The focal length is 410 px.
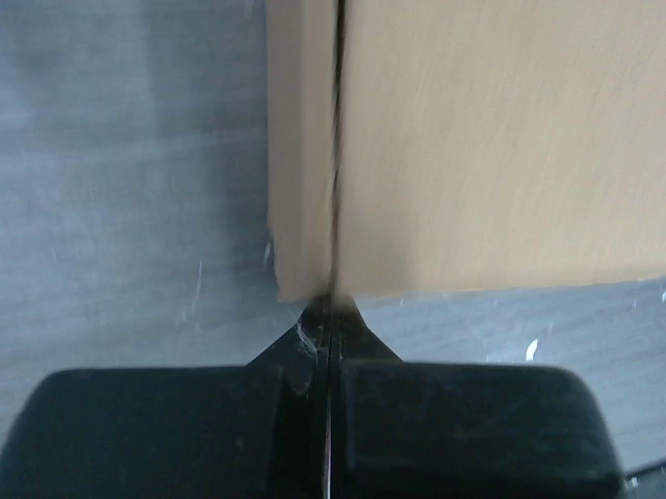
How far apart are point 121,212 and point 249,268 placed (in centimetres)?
4.3

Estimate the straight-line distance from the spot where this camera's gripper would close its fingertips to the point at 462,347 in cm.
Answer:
7.1

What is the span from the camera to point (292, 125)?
12.2 cm

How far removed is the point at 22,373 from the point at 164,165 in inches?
3.25

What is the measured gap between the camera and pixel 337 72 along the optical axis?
0.390 ft

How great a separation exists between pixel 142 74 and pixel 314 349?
88 millimetres

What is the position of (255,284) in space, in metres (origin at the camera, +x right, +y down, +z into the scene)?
(-0.027, 0.011, 0.142)

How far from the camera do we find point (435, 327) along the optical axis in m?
0.171

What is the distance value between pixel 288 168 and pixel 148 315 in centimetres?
6.7

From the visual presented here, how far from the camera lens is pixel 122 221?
12.3 centimetres

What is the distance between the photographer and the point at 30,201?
0.114 metres

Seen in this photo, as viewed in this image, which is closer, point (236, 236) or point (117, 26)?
point (117, 26)

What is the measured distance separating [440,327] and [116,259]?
12.5cm

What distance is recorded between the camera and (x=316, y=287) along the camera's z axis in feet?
0.448

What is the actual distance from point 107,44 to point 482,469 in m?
0.127

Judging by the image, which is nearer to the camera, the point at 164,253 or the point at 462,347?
the point at 164,253

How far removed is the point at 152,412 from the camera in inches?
1.28

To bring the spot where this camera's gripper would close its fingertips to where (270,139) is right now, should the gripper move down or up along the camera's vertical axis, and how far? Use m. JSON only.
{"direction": "up", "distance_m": 0.052}

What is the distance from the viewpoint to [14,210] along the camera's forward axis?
0.374ft

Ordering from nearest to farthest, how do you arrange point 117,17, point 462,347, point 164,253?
point 117,17, point 164,253, point 462,347

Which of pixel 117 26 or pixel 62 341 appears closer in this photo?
pixel 117 26

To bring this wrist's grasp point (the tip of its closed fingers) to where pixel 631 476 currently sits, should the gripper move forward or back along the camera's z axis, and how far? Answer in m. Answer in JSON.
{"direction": "forward", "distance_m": 0.107}

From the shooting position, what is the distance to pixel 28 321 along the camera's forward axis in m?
0.125

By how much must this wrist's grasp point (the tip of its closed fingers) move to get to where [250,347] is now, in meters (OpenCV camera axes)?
(-0.028, 0.019, 0.000)

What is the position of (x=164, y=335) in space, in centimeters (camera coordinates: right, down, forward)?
(-5.8, 2.9, 13.9)

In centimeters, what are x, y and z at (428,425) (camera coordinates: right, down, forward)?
(0.7, 1.4, 3.2)

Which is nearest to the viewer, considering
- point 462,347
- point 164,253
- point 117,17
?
point 117,17
